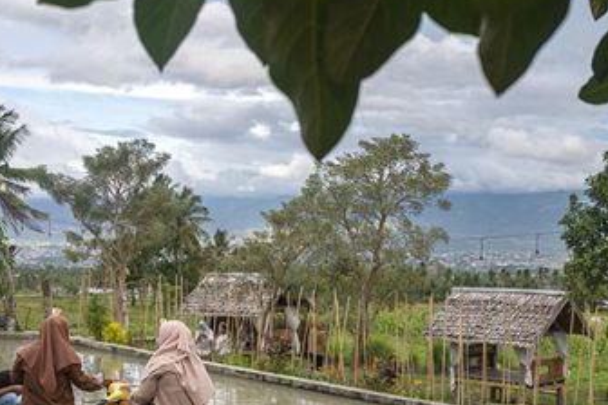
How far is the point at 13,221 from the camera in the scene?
1281 inches

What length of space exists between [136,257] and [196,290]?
4.49 meters

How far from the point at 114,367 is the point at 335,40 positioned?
15.1 m

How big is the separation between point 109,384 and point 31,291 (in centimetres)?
2210

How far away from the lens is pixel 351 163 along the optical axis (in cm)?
1410

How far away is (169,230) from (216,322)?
456 cm

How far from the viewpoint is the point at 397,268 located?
14.1 meters

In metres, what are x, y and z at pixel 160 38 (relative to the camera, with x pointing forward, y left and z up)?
(0.49, 0.07, 0.08)

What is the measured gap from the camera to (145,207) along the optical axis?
20220mm

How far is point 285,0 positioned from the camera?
44cm

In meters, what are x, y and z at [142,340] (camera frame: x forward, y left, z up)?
(17.39, 3.04, -2.64)

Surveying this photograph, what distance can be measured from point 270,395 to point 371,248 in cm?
313

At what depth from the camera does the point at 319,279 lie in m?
14.5

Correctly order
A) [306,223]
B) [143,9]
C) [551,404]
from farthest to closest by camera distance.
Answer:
[306,223], [551,404], [143,9]

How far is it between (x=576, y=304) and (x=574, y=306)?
35.0 inches

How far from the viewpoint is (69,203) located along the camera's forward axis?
20.4 metres

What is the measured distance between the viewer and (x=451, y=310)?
12.0 meters

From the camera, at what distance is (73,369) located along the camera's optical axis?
5.37m

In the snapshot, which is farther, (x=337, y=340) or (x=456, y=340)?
(x=337, y=340)

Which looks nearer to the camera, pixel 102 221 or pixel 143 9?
pixel 143 9

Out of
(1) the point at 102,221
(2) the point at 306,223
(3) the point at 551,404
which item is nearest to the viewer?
(3) the point at 551,404

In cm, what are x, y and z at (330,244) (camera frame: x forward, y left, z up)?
(1436, -43, -68)

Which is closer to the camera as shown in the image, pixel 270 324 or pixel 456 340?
pixel 456 340
